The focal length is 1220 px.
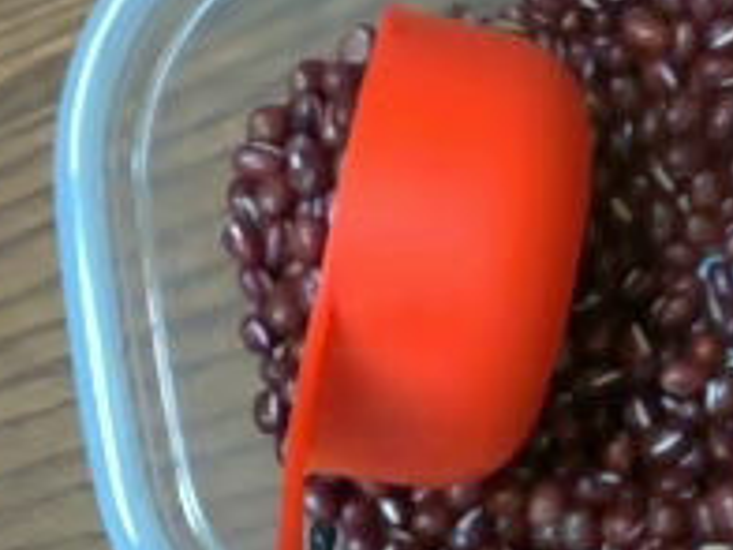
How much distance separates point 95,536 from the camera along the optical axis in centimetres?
24.5

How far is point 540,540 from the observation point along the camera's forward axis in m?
0.175

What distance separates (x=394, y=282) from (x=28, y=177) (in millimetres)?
148

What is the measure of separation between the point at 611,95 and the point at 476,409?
6.0cm

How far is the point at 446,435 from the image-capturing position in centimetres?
14.6

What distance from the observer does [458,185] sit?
0.143 meters

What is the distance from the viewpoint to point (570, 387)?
0.580ft

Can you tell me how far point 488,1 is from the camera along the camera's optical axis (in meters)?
0.226

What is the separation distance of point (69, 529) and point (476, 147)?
0.469 feet

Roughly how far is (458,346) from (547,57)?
4.3 centimetres

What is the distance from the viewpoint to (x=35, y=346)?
0.258 m

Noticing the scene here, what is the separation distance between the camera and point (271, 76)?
23.9cm

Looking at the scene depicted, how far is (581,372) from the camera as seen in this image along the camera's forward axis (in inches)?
6.96

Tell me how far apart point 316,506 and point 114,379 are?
0.130 ft

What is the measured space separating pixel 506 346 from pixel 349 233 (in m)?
0.023

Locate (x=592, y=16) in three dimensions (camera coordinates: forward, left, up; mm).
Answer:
(185, -34, 39)

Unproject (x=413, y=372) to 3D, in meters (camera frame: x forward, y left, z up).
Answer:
(0.142, -0.005, -0.011)

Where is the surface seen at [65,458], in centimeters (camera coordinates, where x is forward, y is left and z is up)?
(25.1, 6.3, -3.8)
